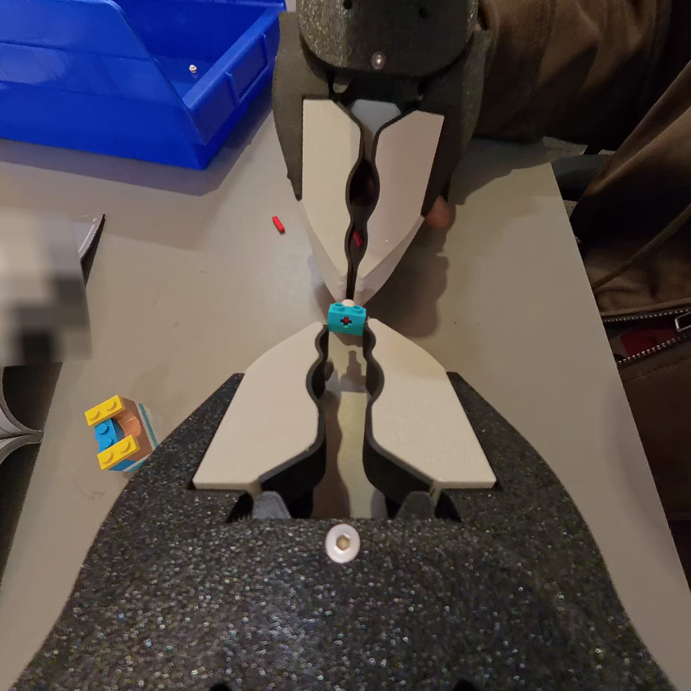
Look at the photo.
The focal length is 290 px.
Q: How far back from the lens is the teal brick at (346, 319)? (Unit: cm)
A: Estimated at 13cm.
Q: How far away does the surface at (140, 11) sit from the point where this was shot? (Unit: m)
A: Around 0.32m.
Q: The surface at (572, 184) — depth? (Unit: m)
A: It's 0.36m away.
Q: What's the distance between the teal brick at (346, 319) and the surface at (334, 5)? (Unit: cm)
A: I get 13cm.
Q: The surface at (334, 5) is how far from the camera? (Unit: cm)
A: Estimated at 12cm.
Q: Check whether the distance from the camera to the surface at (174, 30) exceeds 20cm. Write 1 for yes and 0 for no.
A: 1
